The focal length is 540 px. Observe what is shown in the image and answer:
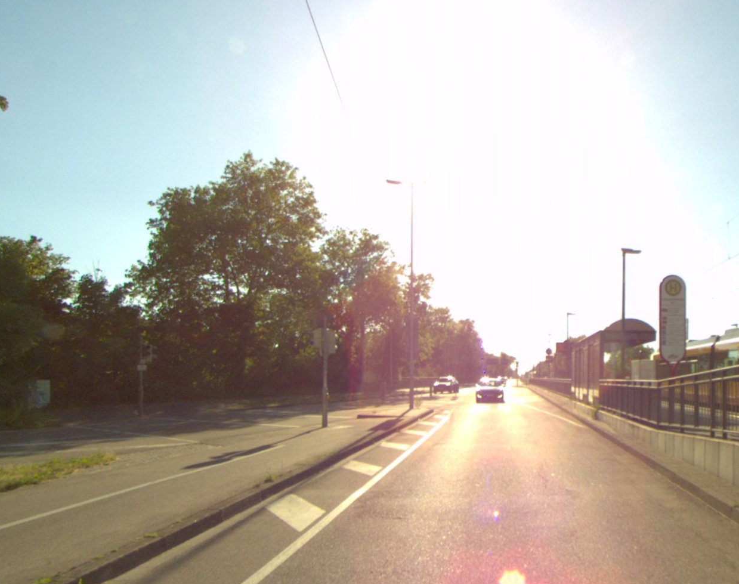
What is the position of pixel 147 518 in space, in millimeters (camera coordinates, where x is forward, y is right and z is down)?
(6535, -2458, 2601)

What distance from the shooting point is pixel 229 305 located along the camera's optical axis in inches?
1549

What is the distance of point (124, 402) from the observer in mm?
31649

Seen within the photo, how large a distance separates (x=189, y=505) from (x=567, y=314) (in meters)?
25.3

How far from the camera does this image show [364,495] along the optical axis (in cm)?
762

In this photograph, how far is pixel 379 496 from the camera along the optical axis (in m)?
7.56

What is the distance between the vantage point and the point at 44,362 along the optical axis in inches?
1113

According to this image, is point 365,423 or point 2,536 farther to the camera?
point 365,423

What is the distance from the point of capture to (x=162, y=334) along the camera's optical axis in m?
38.0

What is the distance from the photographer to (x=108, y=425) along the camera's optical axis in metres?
21.6

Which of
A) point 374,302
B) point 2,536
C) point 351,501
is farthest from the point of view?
point 374,302

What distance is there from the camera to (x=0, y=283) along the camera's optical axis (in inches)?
852

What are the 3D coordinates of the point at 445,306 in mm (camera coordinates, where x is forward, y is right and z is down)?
(58931, 8611, 1535)

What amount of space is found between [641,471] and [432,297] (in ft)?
181

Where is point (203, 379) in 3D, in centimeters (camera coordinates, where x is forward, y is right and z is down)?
(3678, -1000, 569)

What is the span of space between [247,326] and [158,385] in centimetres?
682

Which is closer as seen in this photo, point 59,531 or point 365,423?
point 59,531

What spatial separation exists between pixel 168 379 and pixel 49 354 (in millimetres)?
8561

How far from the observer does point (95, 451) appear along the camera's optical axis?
1414 centimetres

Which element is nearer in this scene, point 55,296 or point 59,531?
point 59,531

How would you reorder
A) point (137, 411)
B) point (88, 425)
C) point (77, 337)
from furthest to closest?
1. point (77, 337)
2. point (137, 411)
3. point (88, 425)

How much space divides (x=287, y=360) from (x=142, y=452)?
94.8 ft

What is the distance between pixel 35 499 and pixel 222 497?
267 cm
